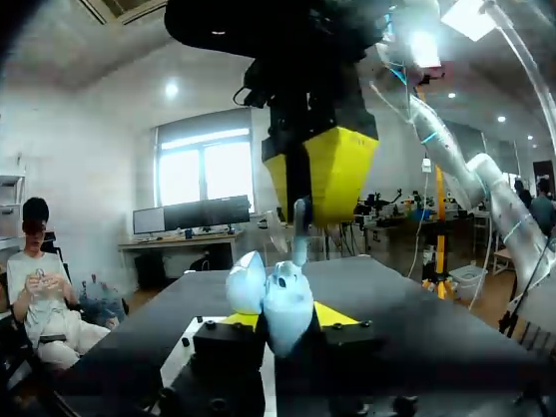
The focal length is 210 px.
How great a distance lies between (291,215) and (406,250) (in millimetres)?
1607

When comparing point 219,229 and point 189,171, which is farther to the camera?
point 189,171

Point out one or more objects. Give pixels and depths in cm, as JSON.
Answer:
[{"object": "case", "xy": [276, 298], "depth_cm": 9.4}, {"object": "small white earbud", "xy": [300, 220], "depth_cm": 8.9}]

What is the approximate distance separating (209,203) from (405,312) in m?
2.484

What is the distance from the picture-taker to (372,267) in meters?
0.575

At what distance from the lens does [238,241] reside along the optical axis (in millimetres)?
2243

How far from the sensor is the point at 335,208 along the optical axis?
8.0 cm

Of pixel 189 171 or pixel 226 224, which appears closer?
pixel 226 224

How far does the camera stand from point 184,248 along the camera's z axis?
2.525m

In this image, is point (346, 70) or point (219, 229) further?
point (219, 229)

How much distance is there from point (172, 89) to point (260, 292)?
276.5 cm

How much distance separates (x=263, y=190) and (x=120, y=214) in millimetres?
2029

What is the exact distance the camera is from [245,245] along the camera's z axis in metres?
2.587

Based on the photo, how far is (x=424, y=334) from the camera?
0.211 metres

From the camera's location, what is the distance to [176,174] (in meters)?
2.902

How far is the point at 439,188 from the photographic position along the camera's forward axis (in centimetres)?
77.4

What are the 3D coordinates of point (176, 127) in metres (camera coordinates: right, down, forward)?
(-1.586, -1.290, 2.836)

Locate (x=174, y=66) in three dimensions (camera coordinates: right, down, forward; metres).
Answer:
(-1.107, -1.531, 1.653)
